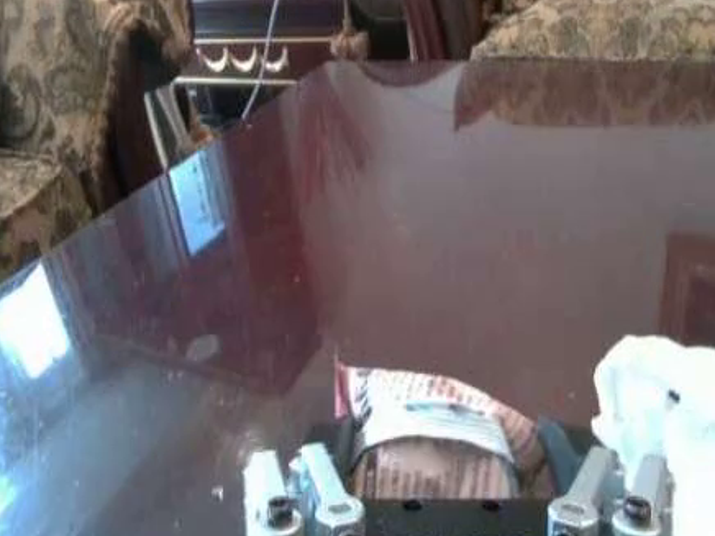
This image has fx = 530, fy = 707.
Q1. I'd like to know which is nearer the camera: pixel (497, 87) or pixel (694, 20).
A1. pixel (497, 87)

Q2. Which is nearer in depth, pixel (638, 215) or pixel (245, 189)?
A2. pixel (638, 215)

Q3. the depth at pixel (46, 497)? Answer in centimetres.
A3. 30.5

Q4. Can you tell how far pixel (369, 166) is from the camera? Answer in centimetres.
A4. 54.0

Q5. Depth reading at pixel (471, 184)? Answer in centimetres.
A5. 47.7

